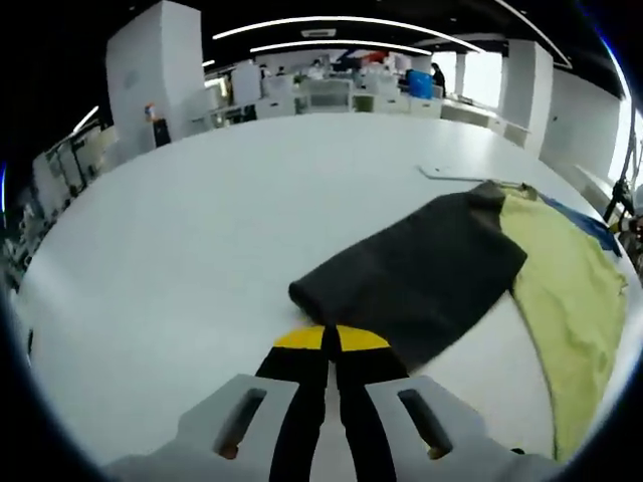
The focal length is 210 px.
1. The dark grey sleeve located at <422, 276> or the thin pale strip located at <457, 179>, farther from camera?
the thin pale strip
2. The spot at <422, 330> is how far from the camera? I need it in cm. Round it.
12 cm
3. I need the depth offset of the spot at <361, 123> relative to the spot at <475, 247>, please. I need it in cm. Round it.
42 cm
4. Identify the one closer to the camera: the white bench located at <182, 251> or the spot at <387, 131>.
the white bench located at <182, 251>
5. distance camera the spot at <355, 190>
I need it in cm. Round it.
28 cm
6. What distance separates the spot at <497, 203> from the camera? I need it in cm. Round it.
23 cm
